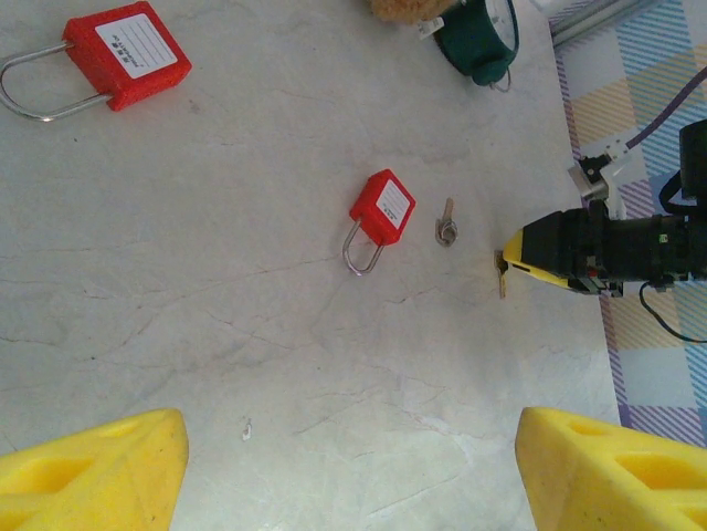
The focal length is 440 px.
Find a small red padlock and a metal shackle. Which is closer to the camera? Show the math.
Small red padlock: at (381, 210), depth ≈ 31.6 cm
Metal shackle: at (102, 99), depth ≈ 21.1 cm
Compare the depths: 21.1 < 31.6
Answer: metal shackle
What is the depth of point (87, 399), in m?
0.191
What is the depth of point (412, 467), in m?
0.319
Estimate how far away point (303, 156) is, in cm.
30.2
